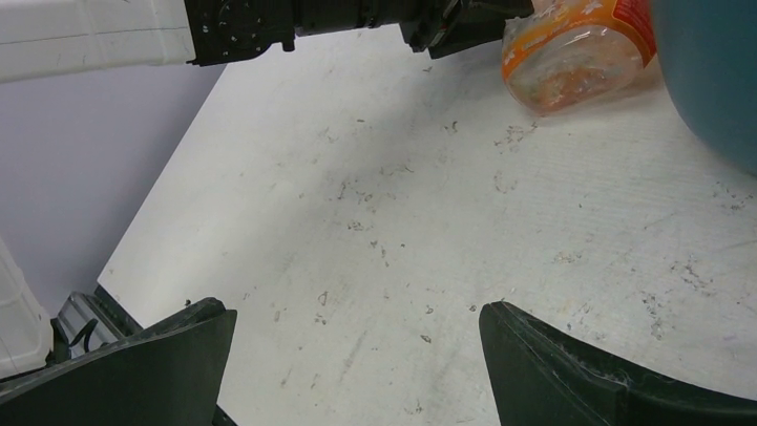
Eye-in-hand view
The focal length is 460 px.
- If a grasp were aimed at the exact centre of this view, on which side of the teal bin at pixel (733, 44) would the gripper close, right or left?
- Left
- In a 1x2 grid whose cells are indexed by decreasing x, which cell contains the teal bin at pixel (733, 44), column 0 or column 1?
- Column 0
